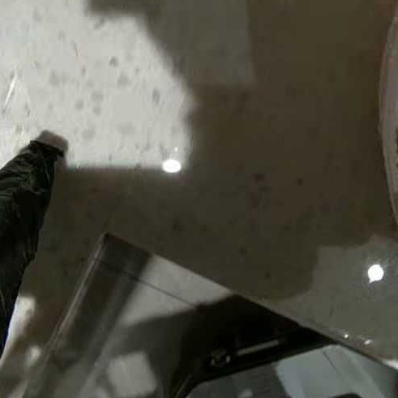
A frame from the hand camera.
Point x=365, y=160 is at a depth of 16.1 cm.
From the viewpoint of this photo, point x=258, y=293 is 16.7 cm away.
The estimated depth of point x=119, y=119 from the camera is 15.7 cm.
